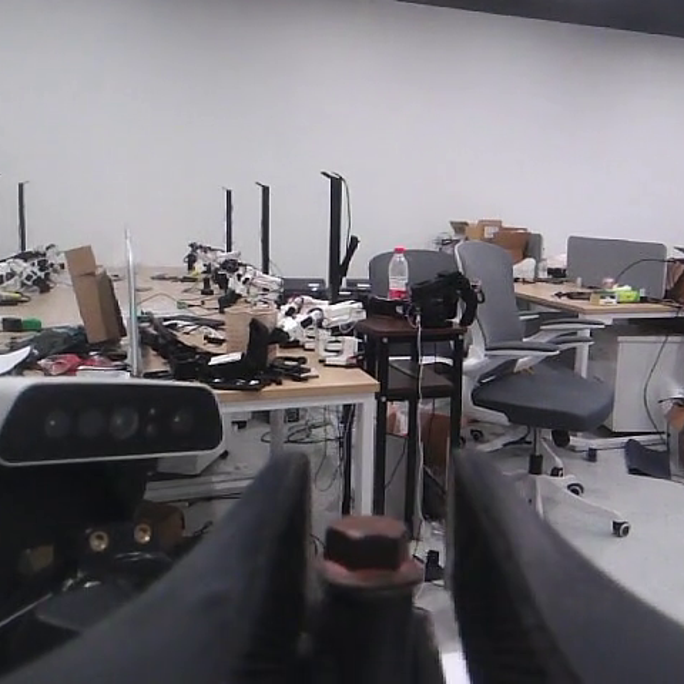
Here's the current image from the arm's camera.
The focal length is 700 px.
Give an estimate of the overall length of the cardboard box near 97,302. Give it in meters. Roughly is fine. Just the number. 0.3
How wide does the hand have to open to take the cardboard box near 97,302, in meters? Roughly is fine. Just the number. 0.1
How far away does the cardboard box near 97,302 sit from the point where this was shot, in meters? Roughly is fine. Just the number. 1.9
